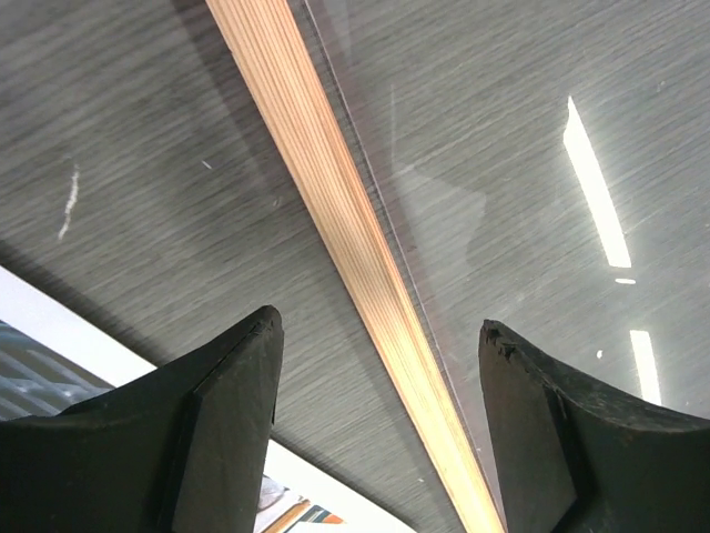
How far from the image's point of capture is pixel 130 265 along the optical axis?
0.165m

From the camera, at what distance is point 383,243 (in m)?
0.172

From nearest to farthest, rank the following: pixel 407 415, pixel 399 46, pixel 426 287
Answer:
1. pixel 399 46
2. pixel 426 287
3. pixel 407 415

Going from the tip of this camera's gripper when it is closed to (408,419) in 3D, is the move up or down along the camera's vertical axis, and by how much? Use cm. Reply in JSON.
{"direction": "down", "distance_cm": 5.5}

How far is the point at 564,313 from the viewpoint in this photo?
0.734 ft

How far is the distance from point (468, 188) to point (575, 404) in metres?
0.120

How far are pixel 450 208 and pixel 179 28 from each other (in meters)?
0.108

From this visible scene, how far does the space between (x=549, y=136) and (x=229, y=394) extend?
0.493 feet

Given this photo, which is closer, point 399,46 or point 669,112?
point 399,46

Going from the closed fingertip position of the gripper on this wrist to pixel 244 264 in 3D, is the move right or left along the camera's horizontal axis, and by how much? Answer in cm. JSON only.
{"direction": "left", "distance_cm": 4.7}

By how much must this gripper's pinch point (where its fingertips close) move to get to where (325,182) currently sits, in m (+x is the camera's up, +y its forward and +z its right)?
(0.046, 0.006, -0.018)

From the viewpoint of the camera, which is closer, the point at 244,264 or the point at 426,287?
the point at 244,264

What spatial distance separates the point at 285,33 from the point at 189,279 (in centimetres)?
8.7

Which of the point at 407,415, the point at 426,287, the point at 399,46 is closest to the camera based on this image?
the point at 399,46

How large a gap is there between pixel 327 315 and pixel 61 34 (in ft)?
0.398

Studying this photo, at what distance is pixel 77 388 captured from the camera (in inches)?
6.92

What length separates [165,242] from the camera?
165 mm

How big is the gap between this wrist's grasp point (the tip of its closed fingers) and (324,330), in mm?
51

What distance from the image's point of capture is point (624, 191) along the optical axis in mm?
200

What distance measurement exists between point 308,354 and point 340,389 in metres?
0.024

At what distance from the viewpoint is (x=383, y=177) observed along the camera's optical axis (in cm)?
17.2

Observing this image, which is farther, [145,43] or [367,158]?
[367,158]

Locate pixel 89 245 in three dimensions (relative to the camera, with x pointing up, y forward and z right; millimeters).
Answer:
(7, 159, -85)

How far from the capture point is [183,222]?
0.163 meters

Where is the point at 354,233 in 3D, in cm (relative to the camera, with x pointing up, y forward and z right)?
(1.1, 16.5, 0.0)

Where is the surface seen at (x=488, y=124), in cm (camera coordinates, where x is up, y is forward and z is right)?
(5.2, 17.2, 4.9)

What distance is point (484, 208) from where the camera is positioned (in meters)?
0.187
